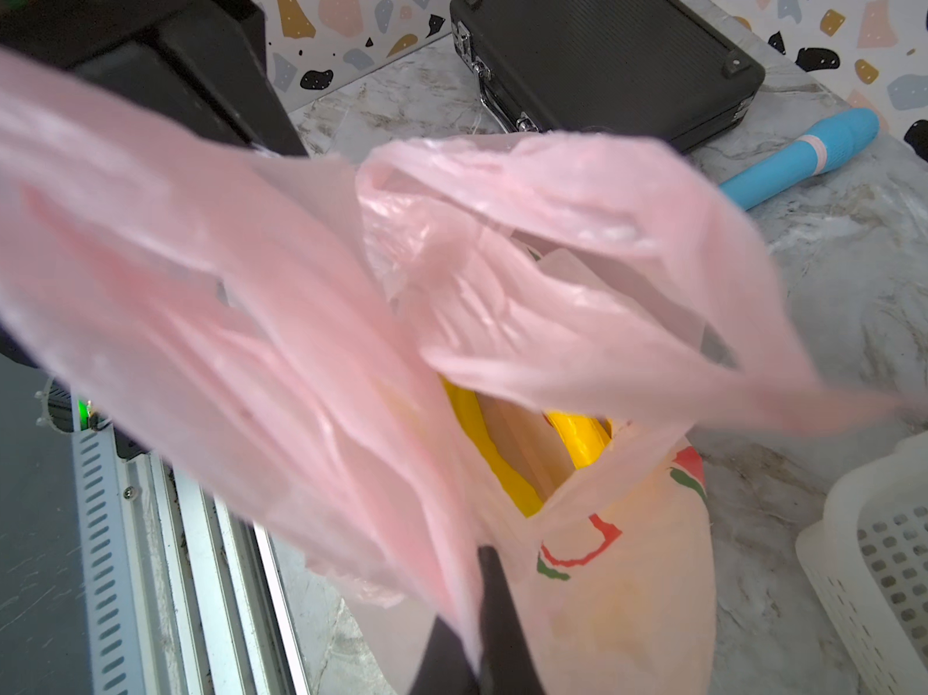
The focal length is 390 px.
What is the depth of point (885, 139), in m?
0.40
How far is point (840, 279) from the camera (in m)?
0.35
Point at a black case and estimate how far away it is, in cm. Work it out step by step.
Pixel: (614, 66)
Endpoints: (477, 76), (764, 76)
Span in the image = 764 - 477 = 287 px
Real span ≈ 28.6 cm
Distance = focal length * real span / span in the image = 390 * 28.6 / 287 = 38.9 cm
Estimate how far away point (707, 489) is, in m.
0.30
